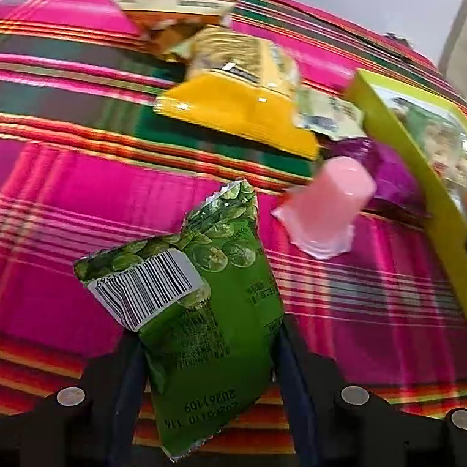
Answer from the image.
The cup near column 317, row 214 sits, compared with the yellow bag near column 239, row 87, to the right in the photo.
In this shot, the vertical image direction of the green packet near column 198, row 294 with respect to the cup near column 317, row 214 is down.
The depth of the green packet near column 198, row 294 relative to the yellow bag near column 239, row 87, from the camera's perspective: closer.
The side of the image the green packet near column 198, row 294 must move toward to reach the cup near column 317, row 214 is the right.
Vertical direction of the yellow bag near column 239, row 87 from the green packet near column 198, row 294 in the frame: up
